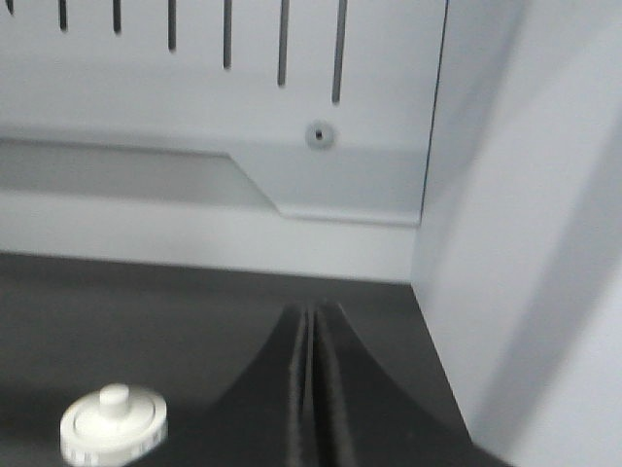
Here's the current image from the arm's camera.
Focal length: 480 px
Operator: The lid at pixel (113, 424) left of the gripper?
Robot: Yes.
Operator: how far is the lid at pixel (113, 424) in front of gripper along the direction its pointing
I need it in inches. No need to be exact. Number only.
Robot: 8
